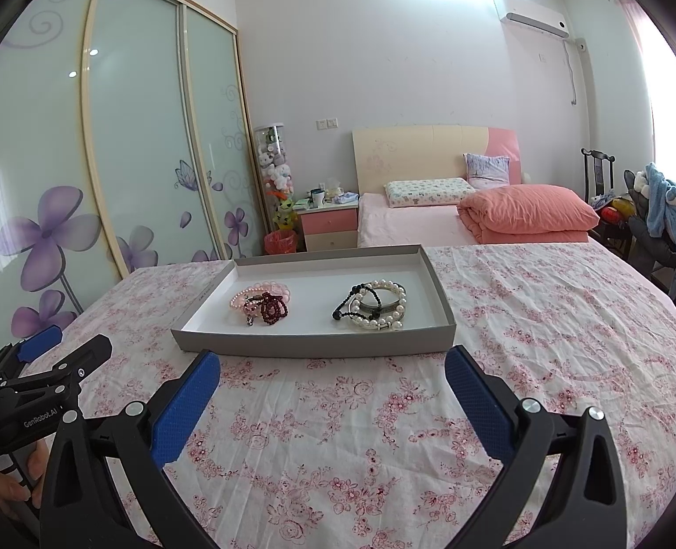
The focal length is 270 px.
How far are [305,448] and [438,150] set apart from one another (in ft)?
7.515

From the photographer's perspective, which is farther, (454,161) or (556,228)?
(454,161)

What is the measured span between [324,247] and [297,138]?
0.974m

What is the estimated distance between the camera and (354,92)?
1875 millimetres

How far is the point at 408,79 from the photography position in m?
1.769

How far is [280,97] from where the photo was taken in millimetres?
1935

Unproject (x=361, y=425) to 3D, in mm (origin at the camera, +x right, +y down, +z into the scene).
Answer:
(20, 123, 197)

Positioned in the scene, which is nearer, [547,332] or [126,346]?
[547,332]

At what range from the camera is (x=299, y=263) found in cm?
45.1

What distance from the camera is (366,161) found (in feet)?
6.816

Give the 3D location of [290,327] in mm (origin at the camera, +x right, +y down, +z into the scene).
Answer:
(-58, 65, 326)

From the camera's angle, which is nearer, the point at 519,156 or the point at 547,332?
the point at 547,332

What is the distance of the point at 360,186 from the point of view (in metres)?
2.167

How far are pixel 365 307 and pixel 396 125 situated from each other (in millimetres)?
2120

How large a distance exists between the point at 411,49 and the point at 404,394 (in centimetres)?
250.0

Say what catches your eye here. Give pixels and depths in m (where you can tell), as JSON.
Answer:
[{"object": "pearl bracelet", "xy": [378, 307]}, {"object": "shallow grey tray", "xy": [316, 345], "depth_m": 0.261}, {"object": "pink bead bracelet", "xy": [253, 291]}, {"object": "dark red bead bracelet", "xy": [274, 310]}]

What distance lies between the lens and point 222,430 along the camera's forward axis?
0.198 metres

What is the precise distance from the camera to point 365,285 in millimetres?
346
